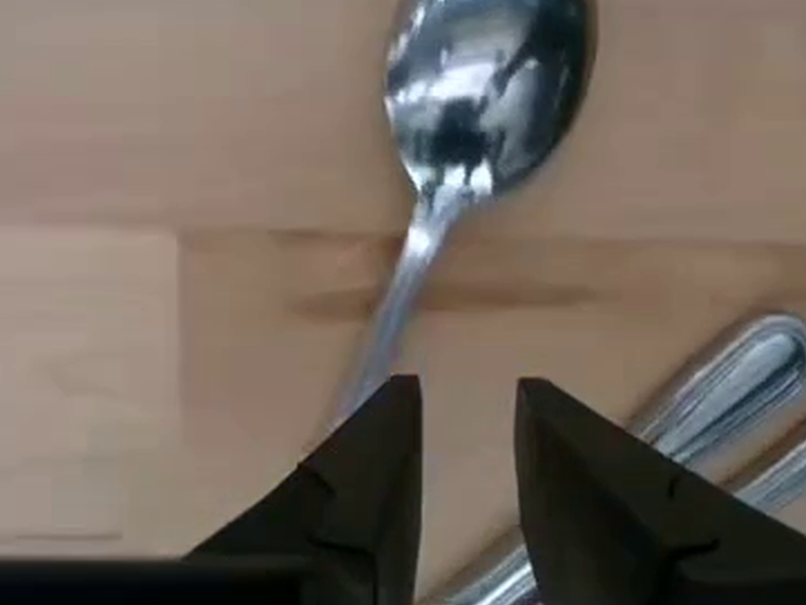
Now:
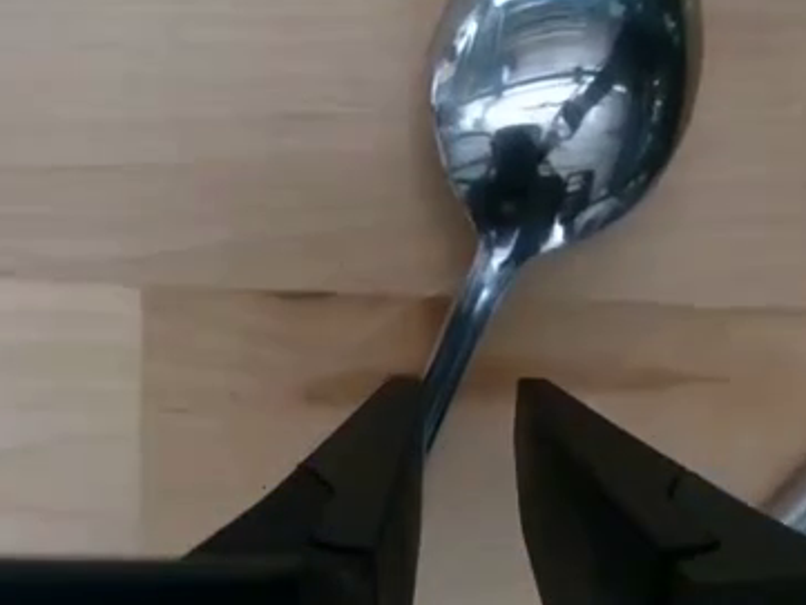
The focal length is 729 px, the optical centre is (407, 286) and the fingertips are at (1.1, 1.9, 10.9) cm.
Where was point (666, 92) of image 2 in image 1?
[570, 67]
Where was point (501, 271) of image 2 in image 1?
[438, 214]
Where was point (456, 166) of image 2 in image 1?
[404, 132]
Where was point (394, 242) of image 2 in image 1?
[359, 192]
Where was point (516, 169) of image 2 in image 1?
[452, 132]
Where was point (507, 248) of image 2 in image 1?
[447, 196]
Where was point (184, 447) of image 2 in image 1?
[212, 352]
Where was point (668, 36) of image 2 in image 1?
[571, 21]
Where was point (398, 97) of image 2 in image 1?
[360, 78]
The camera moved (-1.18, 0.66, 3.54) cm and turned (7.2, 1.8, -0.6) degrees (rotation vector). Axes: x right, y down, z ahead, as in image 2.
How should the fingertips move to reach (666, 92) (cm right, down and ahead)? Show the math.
In image 1: (570, 67)
Lens distortion: small
With the camera's turn undone = (570, 67) rotated by (-7.2, -1.8, 0.6) degrees = (544, 166)
Parallax in x = 544 - 666 = -122 px
Pixels from centre = 544 - 407 = 137 px
Depth = (focal length * move right - pixels from centre * move ahead) / parallax = (729 * (-1.18) - 137 * 3.54) / (-122) = (-860.22 - 484.98) / (-122) = -1345.2 / (-122) = 11.0 cm
Right of the camera = (x - centre x) * depth / focal length = (666 - 407) * 11.0 / 729 = 3.9 cm
Down from the camera = (y - centre y) * depth / focal length = (92 - 286) * 11.0 / 729 = -2.9 cm
From the fingertips = (right, down, depth) - fingertips = (3.9, -2.9, 11.0) - (1.1, 1.9, 10.9) = (2.8, -4.8, 0.1) cm
Is that point where the fingertips would close? no
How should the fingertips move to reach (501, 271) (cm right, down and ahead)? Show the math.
In image 1: (438, 214)
Lens distortion: small
With the camera's turn undone = (438, 214) rotated by (-7.2, -1.8, 0.6) degrees = (415, 306)
Parallax in x = 415 - 501 = -86 px
Pixels from centre = 415 - 407 = 8 px
Depth = (focal length * move right - pixels from centre * move ahead) / parallax = (729 * (-1.18) - 8 * 3.54) / (-86) = (-860.22 - 28.32) / (-86) = -888.54 / (-86) = 10.3 cm
Right of the camera = (x - centre x) * depth / focal length = (501 - 407) * 10.3 / 729 = 1.3 cm
Down from the camera = (y - centre y) * depth / focal length = (271 - 286) * 10.3 / 729 = -0.2 cm
From the fingertips = (right, down, depth) - fingertips = (1.3, -0.2, 10.3) - (1.1, 1.9, 10.9) = (0.2, -2.1, -0.6) cm
Is that point where the fingertips would close? no
